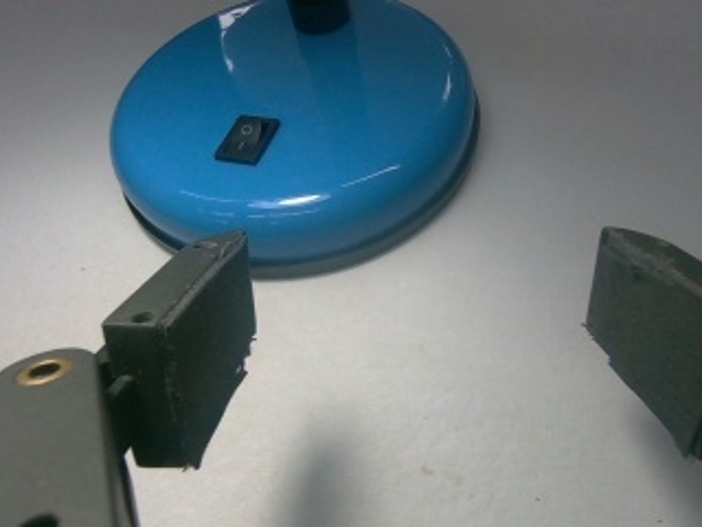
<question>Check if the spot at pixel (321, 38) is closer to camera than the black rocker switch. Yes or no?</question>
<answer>no</answer>
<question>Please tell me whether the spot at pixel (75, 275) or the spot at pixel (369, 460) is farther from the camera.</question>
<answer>the spot at pixel (75, 275)</answer>
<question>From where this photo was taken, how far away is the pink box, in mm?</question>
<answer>pink box not visible</answer>
